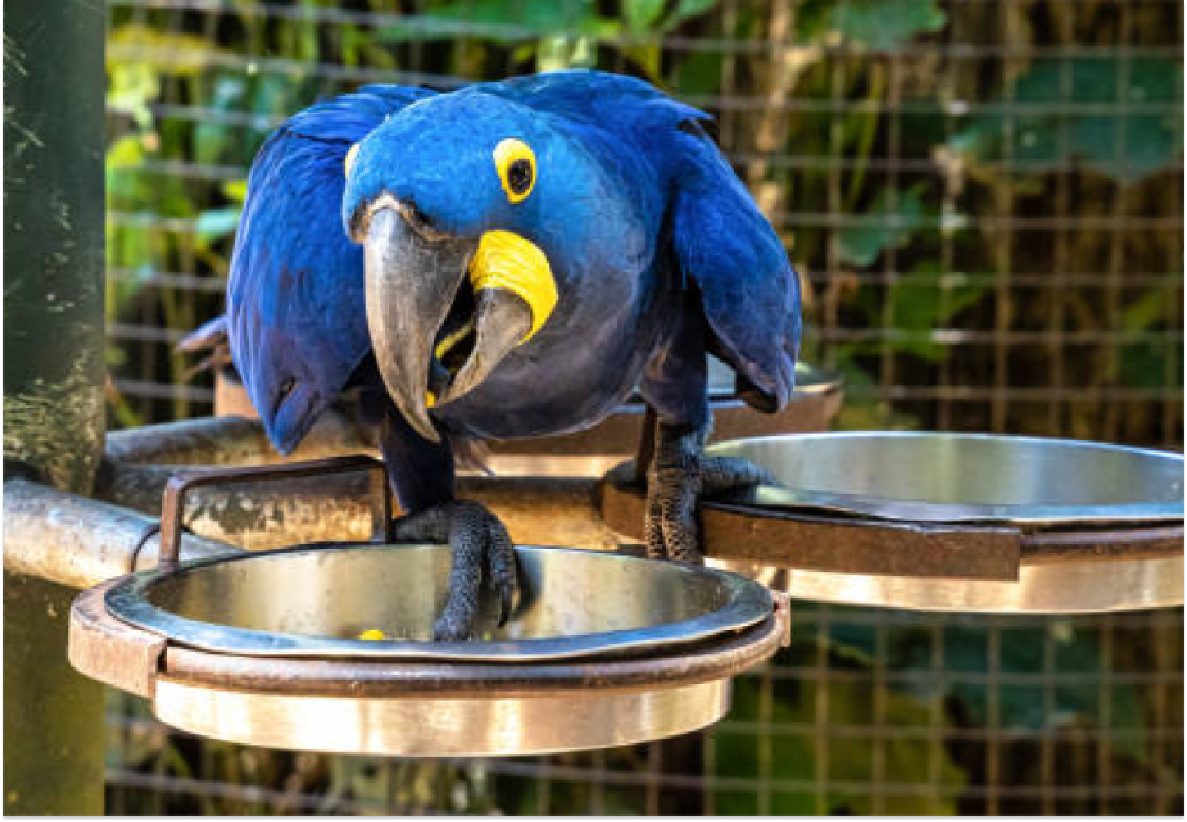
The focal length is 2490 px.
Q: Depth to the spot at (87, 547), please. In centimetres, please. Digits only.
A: 112.4
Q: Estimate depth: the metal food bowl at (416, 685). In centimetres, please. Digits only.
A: 81.3
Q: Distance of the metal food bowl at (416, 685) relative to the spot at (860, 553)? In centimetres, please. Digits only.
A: 32.7
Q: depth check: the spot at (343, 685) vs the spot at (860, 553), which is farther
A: spot at (860, 553)
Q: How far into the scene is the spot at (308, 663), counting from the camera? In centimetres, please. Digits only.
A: 81.8
